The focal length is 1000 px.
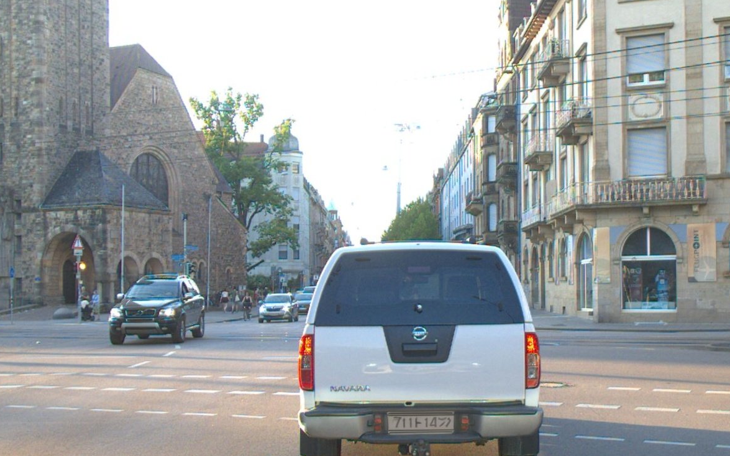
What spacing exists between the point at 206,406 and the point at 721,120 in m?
32.2

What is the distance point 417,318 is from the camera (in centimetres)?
688

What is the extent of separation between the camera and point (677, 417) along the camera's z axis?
10.6 metres

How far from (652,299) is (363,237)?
34592 mm

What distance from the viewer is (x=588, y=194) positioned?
4117cm

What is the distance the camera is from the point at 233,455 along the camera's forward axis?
8701 mm

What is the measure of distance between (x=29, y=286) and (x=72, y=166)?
845 centimetres

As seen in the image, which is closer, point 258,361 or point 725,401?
point 725,401

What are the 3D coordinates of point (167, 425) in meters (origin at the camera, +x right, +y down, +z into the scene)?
(-2.09, 1.99, 10.65)

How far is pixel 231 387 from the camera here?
14.7 meters

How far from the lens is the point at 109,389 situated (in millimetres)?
14734

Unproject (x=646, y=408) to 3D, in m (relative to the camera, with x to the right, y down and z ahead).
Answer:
(3.26, 1.99, 11.40)

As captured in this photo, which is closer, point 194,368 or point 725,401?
point 725,401

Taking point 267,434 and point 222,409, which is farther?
point 222,409

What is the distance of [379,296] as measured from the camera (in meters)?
7.50

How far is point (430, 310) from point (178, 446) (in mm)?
3544

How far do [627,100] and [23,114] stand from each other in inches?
1729

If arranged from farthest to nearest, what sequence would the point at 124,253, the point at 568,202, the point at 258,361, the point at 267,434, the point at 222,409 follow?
1. the point at 124,253
2. the point at 568,202
3. the point at 258,361
4. the point at 222,409
5. the point at 267,434

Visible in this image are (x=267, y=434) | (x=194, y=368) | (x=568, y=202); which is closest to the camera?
(x=267, y=434)

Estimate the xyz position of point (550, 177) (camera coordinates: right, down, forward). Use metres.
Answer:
(9.89, -2.57, 53.27)

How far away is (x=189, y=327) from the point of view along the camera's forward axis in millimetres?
28088

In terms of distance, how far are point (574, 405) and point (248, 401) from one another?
4.06 m

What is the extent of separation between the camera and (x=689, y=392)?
12700 millimetres
